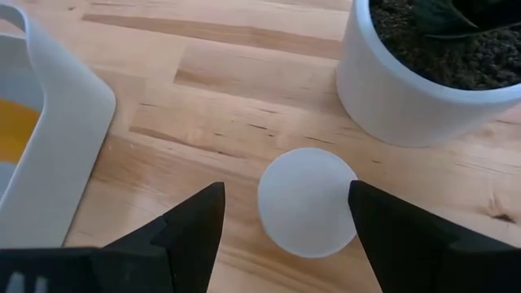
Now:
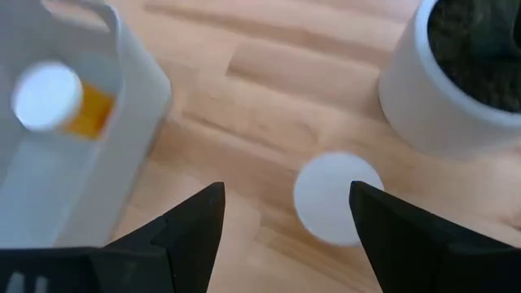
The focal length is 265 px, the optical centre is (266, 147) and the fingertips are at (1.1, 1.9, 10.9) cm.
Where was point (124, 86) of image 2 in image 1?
[46, 98]
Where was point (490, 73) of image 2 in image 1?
[440, 49]
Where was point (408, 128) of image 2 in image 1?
[368, 119]
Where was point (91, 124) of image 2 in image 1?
[14, 144]
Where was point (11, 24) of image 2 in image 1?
out of view
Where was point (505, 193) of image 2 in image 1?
[479, 180]
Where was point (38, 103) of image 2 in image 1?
out of view
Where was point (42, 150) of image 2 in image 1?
out of view
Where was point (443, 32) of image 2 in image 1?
[386, 10]
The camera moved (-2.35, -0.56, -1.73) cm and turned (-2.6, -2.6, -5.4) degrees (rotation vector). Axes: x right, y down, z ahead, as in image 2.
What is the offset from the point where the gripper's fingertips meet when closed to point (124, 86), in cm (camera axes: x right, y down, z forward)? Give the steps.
Same point in image 1: (46, 98)
Lens distortion: small
Without the rotation = (46, 98) rotated by (2.6, 2.6, 5.4) degrees = (69, 68)
Disparity in x = 69 - 124 = -55 px
Pixels from centre = 69 - 266 = -197 px
Depth = (focal length × move right - pixels from centre × move ahead) / disparity = (265 × (-2.35) - (-197) × (-1.73)) / (-55) = (-622.75 - 340.81) / (-55) = -963.56 / (-55) = 17.5 cm
Right of the camera = (x - centre x) × depth / focal length = (124 - 266) × 17.5 / 265 = -9.4 cm
Down from the camera = (y - centre y) × depth / focal length = (86 - 147) × 17.5 / 265 = -4.0 cm
Offset = (right, down, depth) - fingertips = (-9.4, -4.0, 17.5) - (1.1, 1.9, 10.9) = (-10.5, -5.9, 6.6) cm
Between the fingers? no
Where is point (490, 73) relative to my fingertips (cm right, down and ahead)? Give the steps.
Same point in image 1: (440, 49)
Lens distortion: small
Without the rotation = (440, 49) rotated by (2.6, 2.6, 5.4) degrees = (471, 50)
Disparity in y = 50 - 73 = -23 px
Pixels from centre = 50 - 147 = -97 px
Depth = (focal length × move down - pixels from centre × move ahead) / disparity = (265 × (-0.56) - (-97) × (-1.73)) / (-23) = (-148.4 - 167.81) / (-23) = -316.21 / (-23) = 13.7 cm
Right of the camera ≈ 11.8 cm
Down from the camera ≈ -3.9 cm
Offset = (right, down, depth) - fingertips = (11.8, -3.9, 13.7) - (1.1, 1.9, 10.9) = (10.7, -5.8, 2.8) cm
Between the fingers? no
